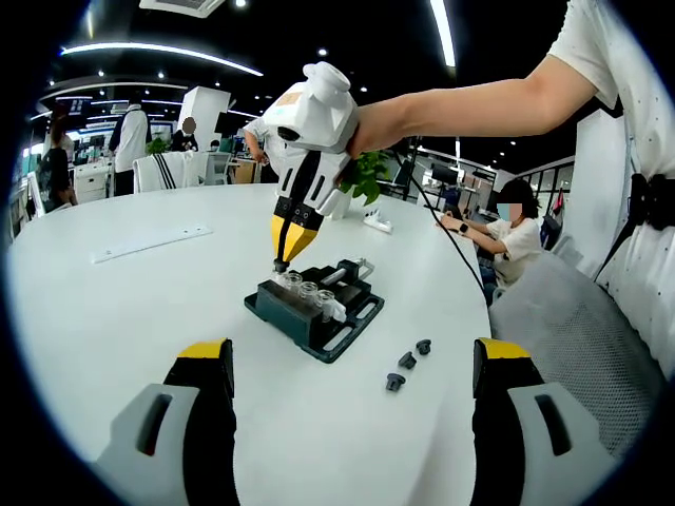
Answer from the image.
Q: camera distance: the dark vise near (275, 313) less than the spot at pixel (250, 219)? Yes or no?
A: yes
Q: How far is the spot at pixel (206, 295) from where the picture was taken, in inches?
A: The depth is 9.7in.
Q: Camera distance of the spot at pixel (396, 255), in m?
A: Approximately 0.547m.
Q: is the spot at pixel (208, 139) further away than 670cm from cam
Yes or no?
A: no
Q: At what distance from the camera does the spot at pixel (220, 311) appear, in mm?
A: Maybe 230mm.
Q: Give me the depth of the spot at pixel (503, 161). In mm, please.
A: Looks like 4330mm.
